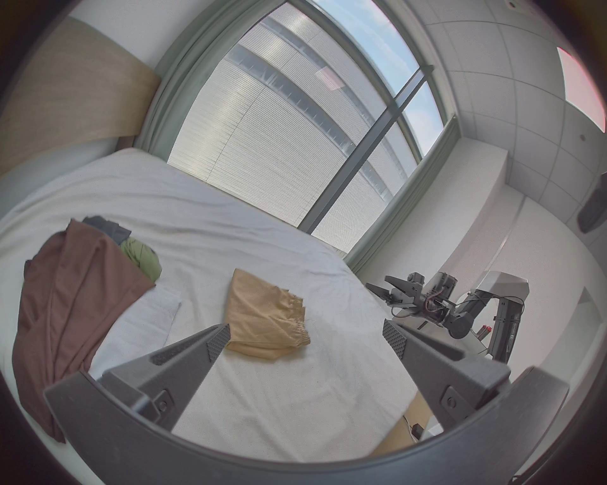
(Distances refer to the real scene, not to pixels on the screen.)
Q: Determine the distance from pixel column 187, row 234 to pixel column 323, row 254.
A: 105.4 cm.
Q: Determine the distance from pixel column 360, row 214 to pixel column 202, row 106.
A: 179.7 cm.
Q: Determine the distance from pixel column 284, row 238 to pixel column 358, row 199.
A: 103.5 cm.
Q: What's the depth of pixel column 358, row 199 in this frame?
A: 169.1 cm.
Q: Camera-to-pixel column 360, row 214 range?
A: 181.4 cm.
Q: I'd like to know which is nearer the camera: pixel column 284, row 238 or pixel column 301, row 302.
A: Pixel column 301, row 302.
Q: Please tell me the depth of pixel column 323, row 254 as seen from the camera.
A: 137.0 cm.
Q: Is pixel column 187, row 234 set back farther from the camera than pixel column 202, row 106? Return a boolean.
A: False
